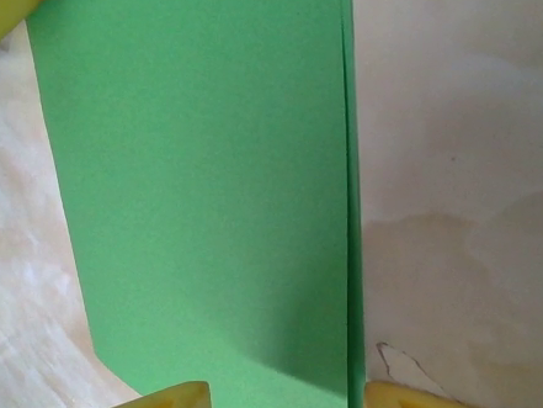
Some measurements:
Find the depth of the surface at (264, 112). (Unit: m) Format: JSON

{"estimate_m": 0.086}

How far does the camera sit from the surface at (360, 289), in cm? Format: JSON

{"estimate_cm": 8.4}

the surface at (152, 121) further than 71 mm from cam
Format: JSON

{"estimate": true}

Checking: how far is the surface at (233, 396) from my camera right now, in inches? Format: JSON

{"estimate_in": 4.8}

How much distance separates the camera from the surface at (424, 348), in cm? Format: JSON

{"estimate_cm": 7.9}

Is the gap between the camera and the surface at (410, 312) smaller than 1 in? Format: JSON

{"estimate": false}

